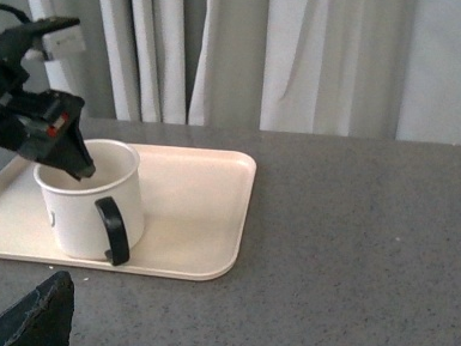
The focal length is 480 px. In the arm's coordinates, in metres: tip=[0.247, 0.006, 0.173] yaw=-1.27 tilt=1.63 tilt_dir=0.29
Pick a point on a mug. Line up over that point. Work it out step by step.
Mug: pixel (95, 211)
Where the gripper would land: below the picture
Gap right in the picture ≈ -0.132 m
Gap up in the picture ≈ 0.284 m
Picture right, in the arm's axes = (cos(yaw), sin(yaw)) = (cos(-1.27), sin(-1.27)) = (0.296, -0.955)
Picture up, in the arm's axes = (-sin(yaw), cos(yaw)) = (0.955, 0.296)
Move = gap right × picture right + gap up × picture up = -0.132 × (0.296, -0.955) + 0.284 × (0.955, 0.296) = (0.232, 0.210) m
Target = tip + move = (0.247, 0.006) + (0.232, 0.210) = (0.479, 0.216) m
Length of the move = √(0.232² + 0.210²) = 0.313 m
Lined up before moving (within 0.02 m)? 0.313 ≥ 0.02, so no
